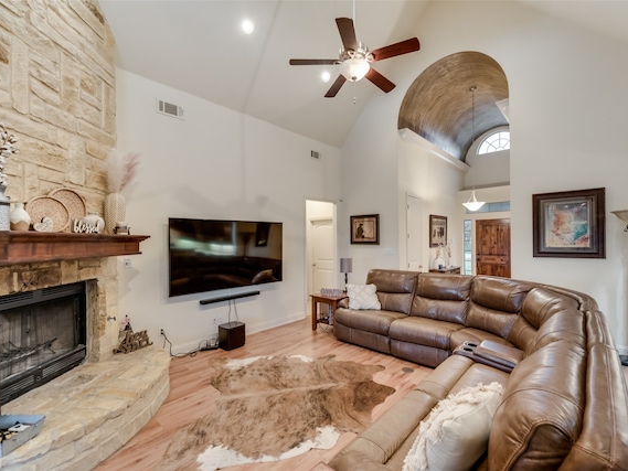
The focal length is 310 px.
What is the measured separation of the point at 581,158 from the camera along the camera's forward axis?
361cm

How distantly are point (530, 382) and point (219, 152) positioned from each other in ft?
13.9

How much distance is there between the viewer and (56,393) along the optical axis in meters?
2.36

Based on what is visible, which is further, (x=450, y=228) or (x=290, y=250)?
(x=450, y=228)

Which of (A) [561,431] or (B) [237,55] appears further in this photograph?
(B) [237,55]

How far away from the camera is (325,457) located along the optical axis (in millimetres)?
2030

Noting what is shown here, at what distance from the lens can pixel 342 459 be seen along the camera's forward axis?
1243mm

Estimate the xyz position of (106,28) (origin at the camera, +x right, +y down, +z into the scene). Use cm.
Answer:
(-203, -204, 312)

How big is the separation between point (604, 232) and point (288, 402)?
13.2ft

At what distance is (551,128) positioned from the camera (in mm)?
3814

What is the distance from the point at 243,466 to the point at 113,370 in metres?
1.48

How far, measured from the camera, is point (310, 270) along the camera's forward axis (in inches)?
275

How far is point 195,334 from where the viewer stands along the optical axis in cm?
405

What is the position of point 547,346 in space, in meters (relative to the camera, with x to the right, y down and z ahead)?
(1.12, 0.53, 1.42)

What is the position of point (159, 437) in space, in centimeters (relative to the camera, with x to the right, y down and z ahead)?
(-112, 148, 231)

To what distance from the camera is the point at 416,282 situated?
13.4 ft

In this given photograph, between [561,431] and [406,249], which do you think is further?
[406,249]

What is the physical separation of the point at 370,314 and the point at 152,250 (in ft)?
9.06

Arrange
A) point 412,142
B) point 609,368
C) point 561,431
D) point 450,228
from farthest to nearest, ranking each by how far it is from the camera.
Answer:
point 450,228 > point 412,142 > point 609,368 > point 561,431

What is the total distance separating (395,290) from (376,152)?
2716mm

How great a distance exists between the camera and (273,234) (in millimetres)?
4886

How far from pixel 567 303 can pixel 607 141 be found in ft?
8.22

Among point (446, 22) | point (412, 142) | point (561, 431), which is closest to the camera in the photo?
point (561, 431)
